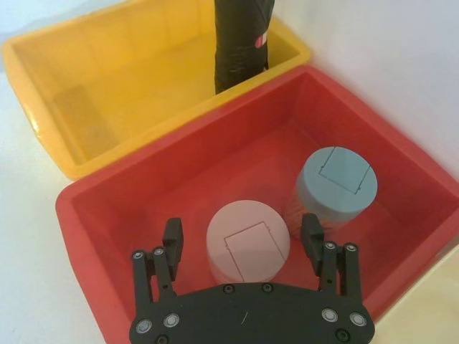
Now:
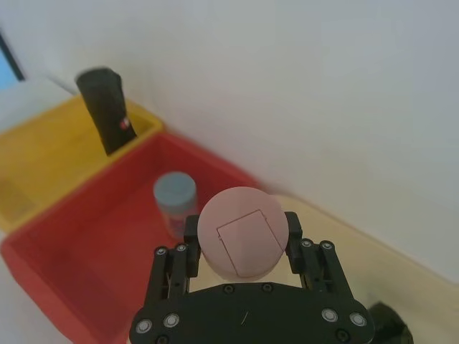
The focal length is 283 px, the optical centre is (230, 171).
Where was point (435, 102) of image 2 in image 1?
out of view
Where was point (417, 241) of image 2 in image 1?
out of view
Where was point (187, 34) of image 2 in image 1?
out of view
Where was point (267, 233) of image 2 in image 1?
moved
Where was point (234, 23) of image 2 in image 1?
out of view
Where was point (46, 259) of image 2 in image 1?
[115, 219]
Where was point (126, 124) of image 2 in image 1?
[262, 40]
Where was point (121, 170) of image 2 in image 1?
[239, 116]
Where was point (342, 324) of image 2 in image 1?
on the gripper
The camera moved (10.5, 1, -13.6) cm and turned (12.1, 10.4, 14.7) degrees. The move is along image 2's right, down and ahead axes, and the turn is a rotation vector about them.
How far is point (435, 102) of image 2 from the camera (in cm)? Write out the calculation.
Same point in image 1: out of view, so can't triangulate
Estimated depth: about 19.2 cm
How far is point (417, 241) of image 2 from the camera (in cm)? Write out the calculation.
Same point in image 1: out of view, so can't triangulate
Estimated depth: about 26.5 cm
